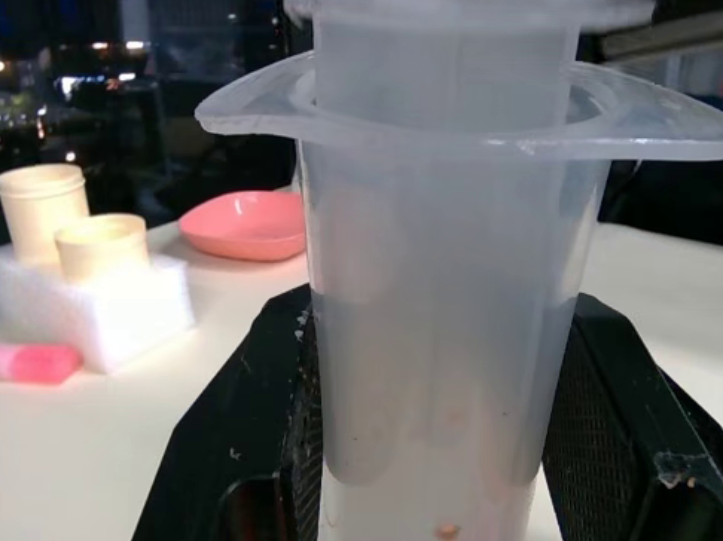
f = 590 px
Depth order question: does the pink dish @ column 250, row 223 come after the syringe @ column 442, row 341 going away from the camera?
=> yes
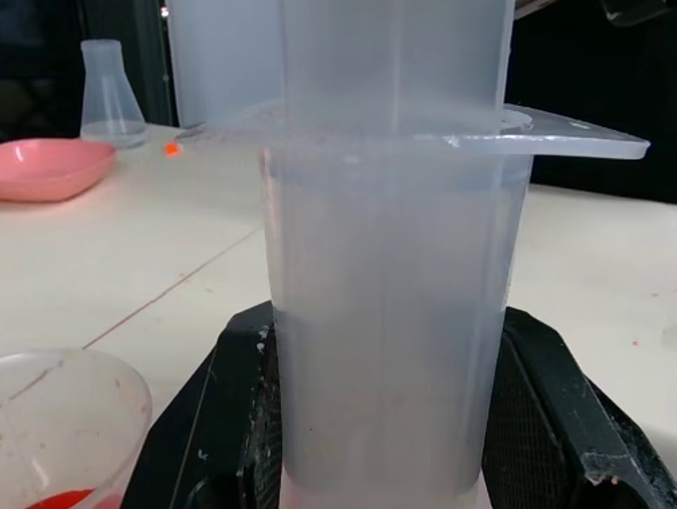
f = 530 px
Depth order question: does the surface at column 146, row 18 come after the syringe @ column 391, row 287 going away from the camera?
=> yes
